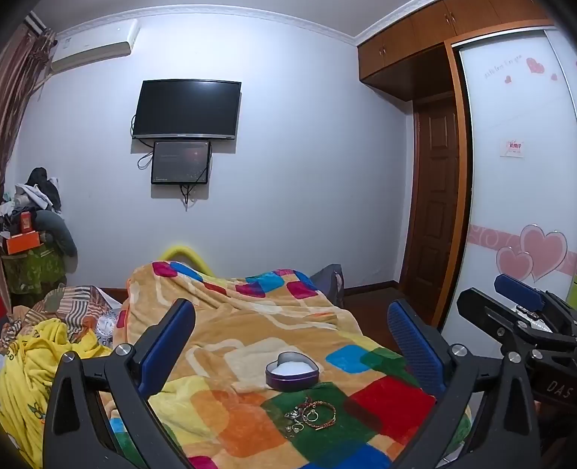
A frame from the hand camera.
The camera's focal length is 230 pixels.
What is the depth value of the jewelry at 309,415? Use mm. 288 mm
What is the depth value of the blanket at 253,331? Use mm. 524 mm
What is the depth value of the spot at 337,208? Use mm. 1849 mm
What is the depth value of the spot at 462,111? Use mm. 851 mm
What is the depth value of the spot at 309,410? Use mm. 301 mm
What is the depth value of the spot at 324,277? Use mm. 1690 mm
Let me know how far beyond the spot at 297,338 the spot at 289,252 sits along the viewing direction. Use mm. 1240 mm
